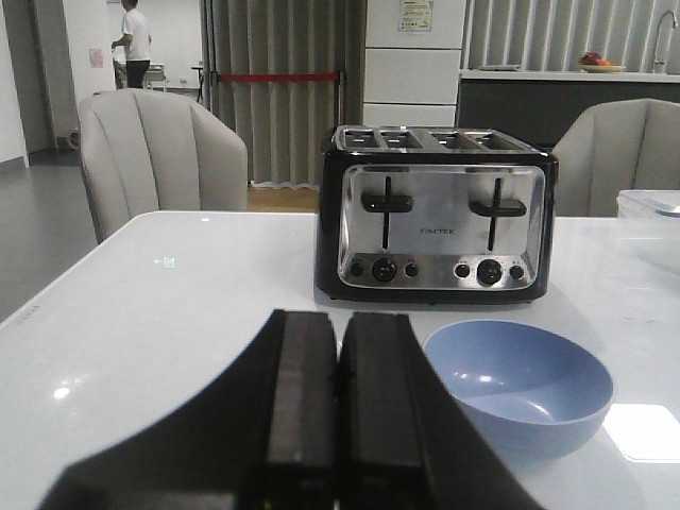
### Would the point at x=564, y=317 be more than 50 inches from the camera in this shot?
no

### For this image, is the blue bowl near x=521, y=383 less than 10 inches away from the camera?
no

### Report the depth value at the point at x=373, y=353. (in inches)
approximately 3.8 inches

